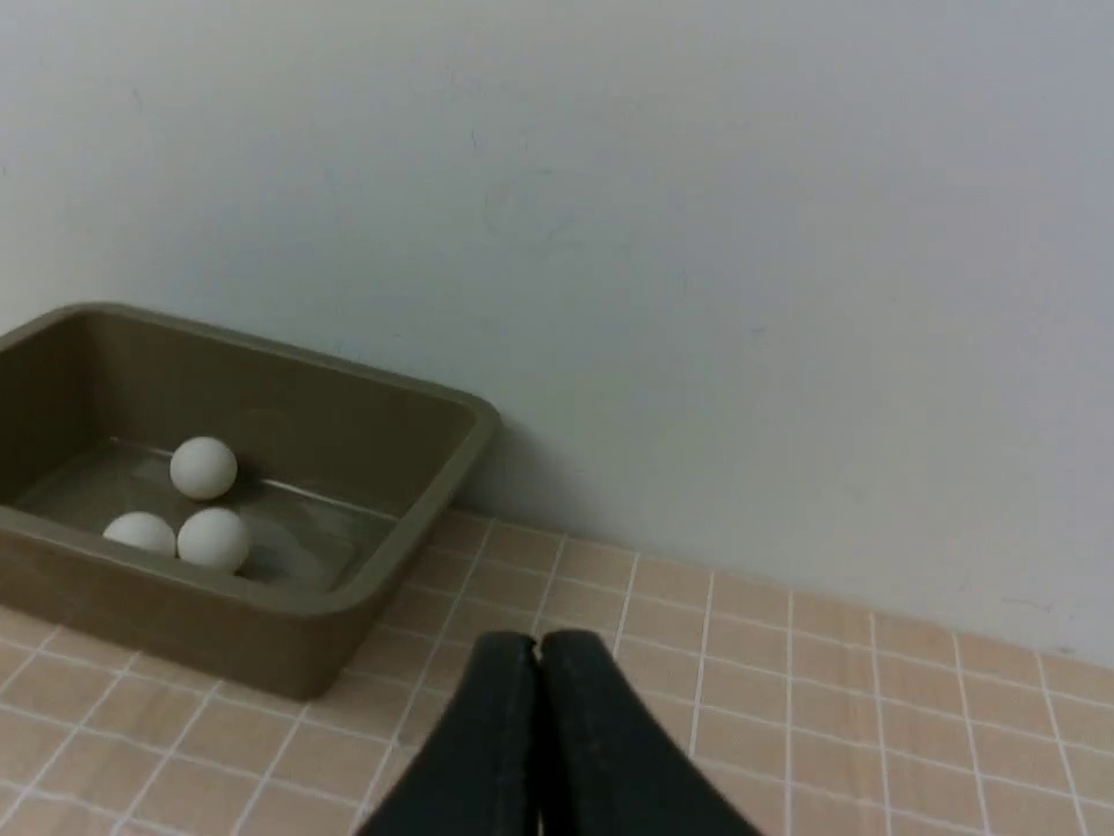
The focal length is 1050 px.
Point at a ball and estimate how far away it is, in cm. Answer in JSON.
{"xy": [205, 466], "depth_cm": 64.8}
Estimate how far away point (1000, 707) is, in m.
0.581
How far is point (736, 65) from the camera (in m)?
0.522
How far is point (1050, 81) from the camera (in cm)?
48.6
